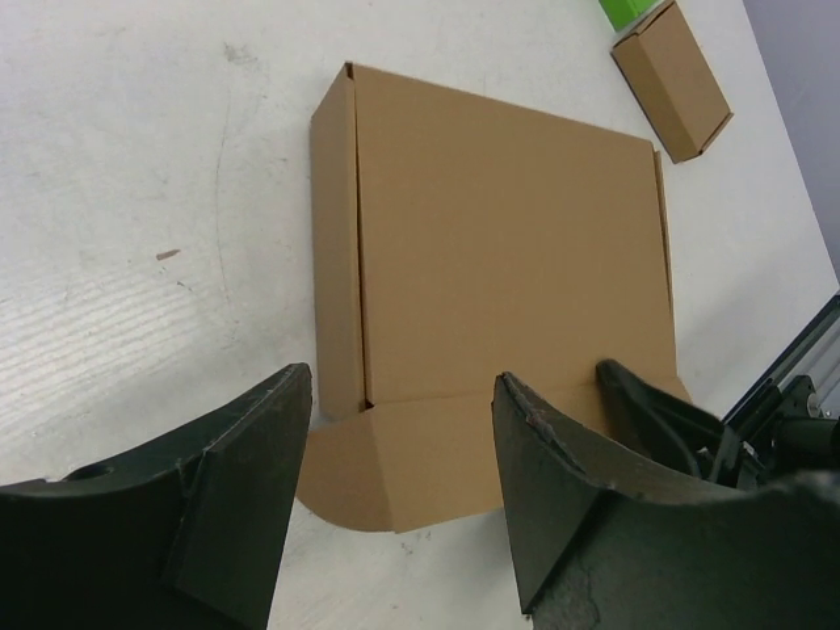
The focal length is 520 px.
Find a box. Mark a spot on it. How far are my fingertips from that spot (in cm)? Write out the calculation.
Where the fingertips would meet: at (400, 380), depth ≈ 14.9 cm
Box: at (491, 235), depth ≈ 30.4 cm
Ahead = object depth − fingertip depth = 30.4 − 14.9 = 15.5 cm
Right of the fingertips ≈ 4.9 cm
Down from the fingertips ≈ -6.7 cm
Total distance = √(ahead² + right² + down²) = √(15.5² + 4.9² + (-6.7)²) = 17.6 cm
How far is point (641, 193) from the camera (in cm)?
38.3
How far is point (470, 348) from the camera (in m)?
0.287
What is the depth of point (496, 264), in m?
0.303
